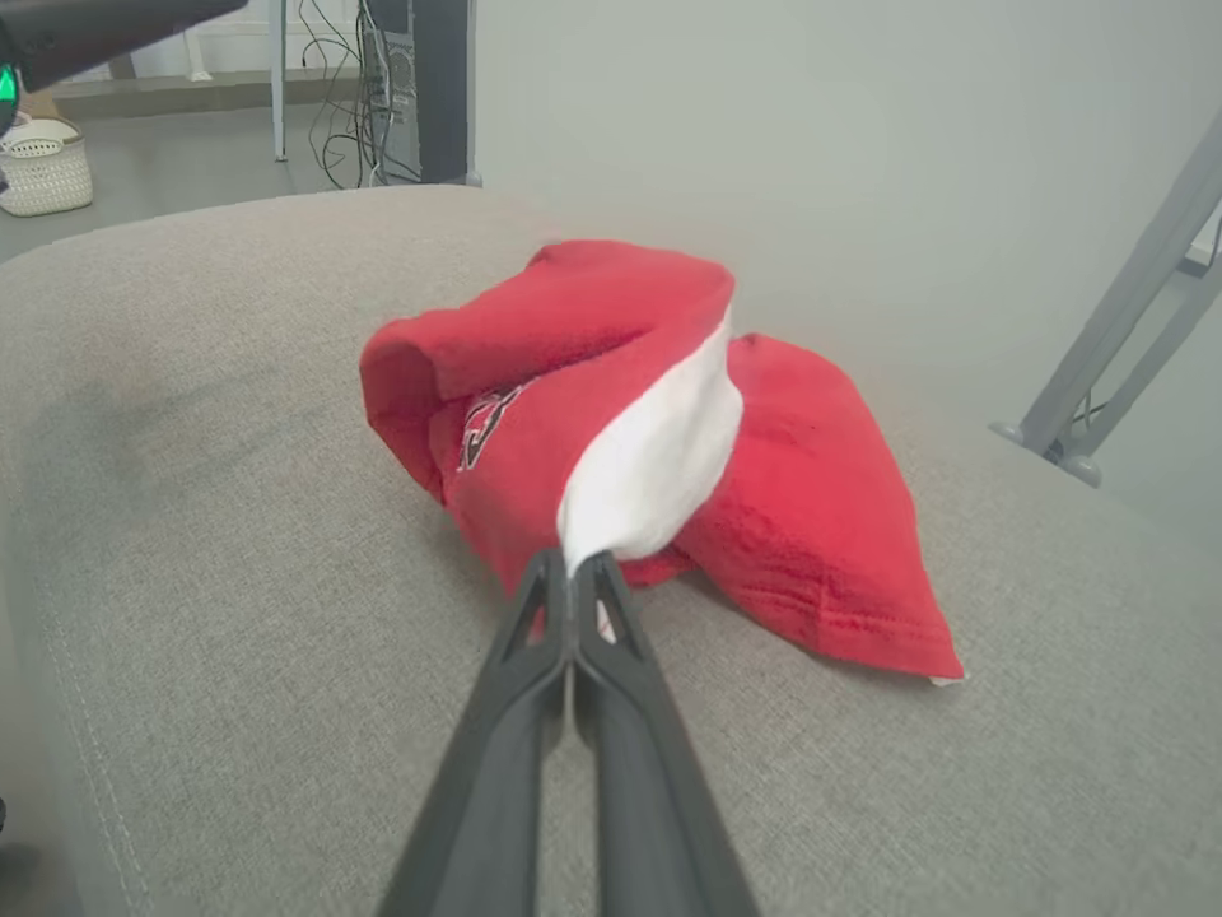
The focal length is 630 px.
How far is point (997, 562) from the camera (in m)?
0.28
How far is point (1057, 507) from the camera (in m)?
0.33
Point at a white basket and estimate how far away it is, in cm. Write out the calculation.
Location: (37, 154)
Opposite edges: (36, 118), (45, 212)
Apparent span = √((45 − 36)² + (212 − 118)²) = 94 px
True span ≈ 20.6 cm
Distance from the camera = focal length × true span ÷ apparent span = 630 × 20.6 ÷ 94 = 138.1 cm
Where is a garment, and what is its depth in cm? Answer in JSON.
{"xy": [513, 364], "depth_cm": 15.8}
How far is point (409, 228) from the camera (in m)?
0.52
